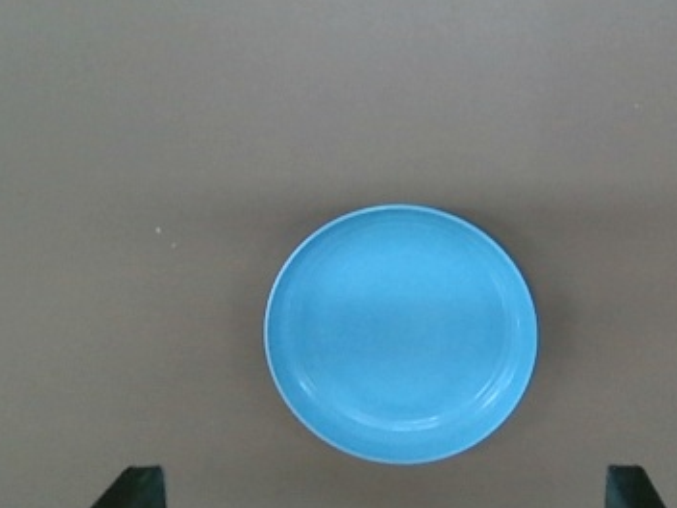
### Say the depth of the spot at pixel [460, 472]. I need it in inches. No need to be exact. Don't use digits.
twenty-three inches

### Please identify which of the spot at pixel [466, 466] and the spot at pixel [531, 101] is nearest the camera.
the spot at pixel [531, 101]

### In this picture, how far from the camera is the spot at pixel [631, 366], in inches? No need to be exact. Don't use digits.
twenty-two inches

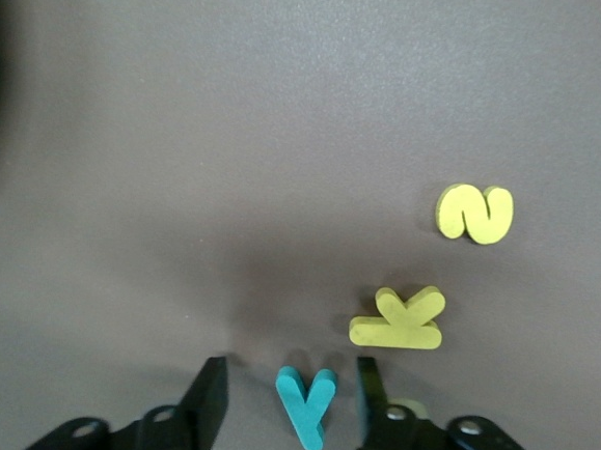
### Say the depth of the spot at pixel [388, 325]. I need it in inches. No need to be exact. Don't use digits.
six inches

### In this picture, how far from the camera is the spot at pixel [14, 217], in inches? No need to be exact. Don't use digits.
six inches

